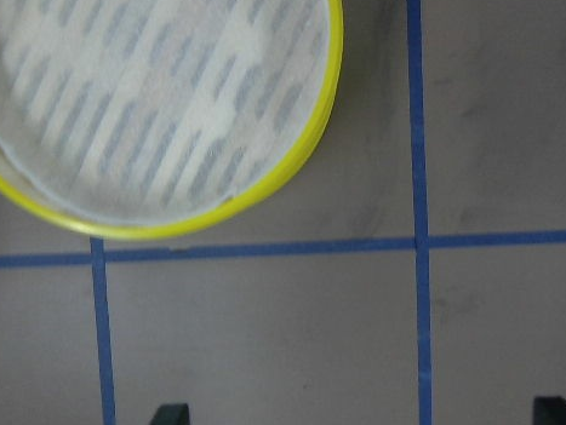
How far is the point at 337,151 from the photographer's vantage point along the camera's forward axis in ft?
1.476

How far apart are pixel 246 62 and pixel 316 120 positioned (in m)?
0.088

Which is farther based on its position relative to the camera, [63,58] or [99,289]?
[99,289]

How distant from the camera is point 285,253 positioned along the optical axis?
1.518ft

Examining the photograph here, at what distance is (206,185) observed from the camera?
40.5cm

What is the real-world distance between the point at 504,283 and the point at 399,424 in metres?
0.148

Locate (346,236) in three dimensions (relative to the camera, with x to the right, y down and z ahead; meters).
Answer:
(0.051, 0.020, 0.458)

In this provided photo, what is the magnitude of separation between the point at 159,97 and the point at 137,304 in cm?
17.3

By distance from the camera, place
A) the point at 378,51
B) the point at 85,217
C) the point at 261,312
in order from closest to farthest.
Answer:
the point at 85,217
the point at 378,51
the point at 261,312

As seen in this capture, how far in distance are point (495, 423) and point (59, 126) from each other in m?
0.417

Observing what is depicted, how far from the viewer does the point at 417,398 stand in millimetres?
472

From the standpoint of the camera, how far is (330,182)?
0.453 metres

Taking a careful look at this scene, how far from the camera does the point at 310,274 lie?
46.4 centimetres

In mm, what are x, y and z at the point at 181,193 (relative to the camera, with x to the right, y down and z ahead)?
(-72, -14, 405)

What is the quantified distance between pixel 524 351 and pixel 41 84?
1.397 ft

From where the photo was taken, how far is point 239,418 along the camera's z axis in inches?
18.99

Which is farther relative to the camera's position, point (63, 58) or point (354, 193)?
point (354, 193)

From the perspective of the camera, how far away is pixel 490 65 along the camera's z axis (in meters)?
0.435

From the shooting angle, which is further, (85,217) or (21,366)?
(21,366)

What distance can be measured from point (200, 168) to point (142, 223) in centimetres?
5.6

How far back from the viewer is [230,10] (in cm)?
41.1

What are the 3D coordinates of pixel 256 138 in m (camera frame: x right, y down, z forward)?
(-0.019, -0.053, 0.401)

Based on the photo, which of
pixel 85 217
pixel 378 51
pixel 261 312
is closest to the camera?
pixel 85 217
